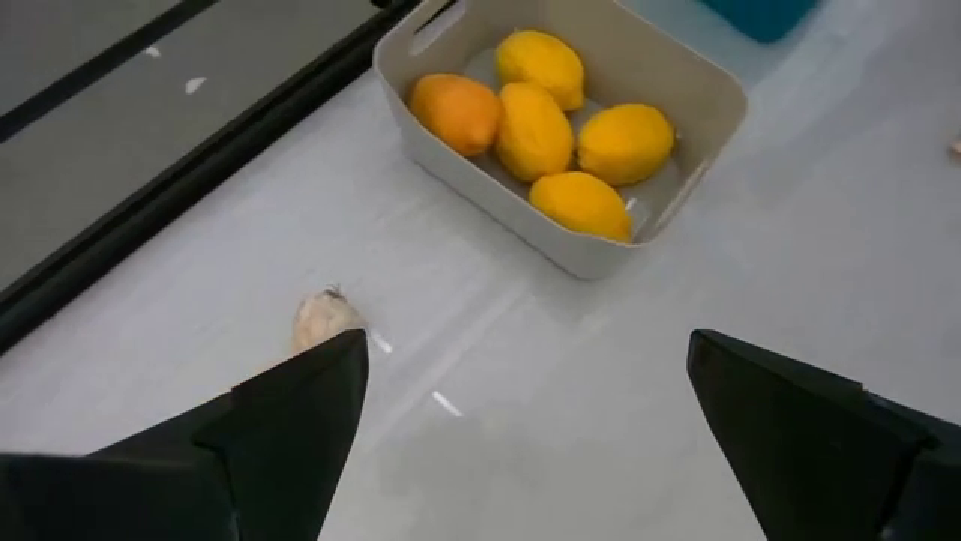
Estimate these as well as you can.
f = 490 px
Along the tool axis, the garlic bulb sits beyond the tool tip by 155 millimeters.
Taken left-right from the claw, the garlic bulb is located 101 millimeters to the left.
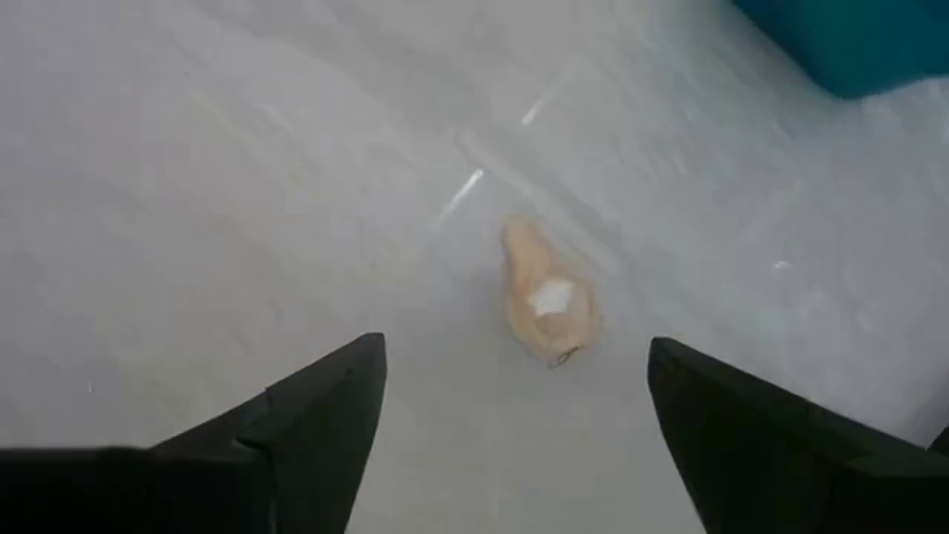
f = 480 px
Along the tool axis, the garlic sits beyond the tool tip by 124 millimeters.
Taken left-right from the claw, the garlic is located 24 millimeters to the right.
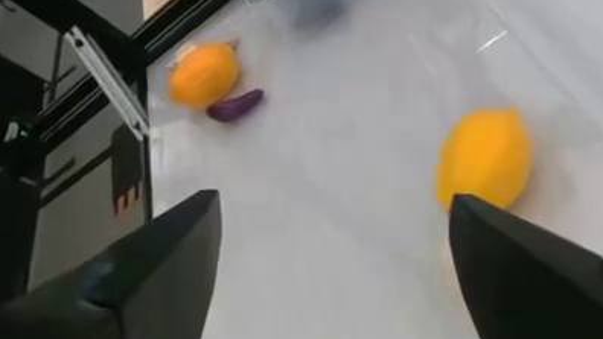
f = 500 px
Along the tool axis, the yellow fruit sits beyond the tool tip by 156 millimeters.
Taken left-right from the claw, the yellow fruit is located 95 millimeters to the right.
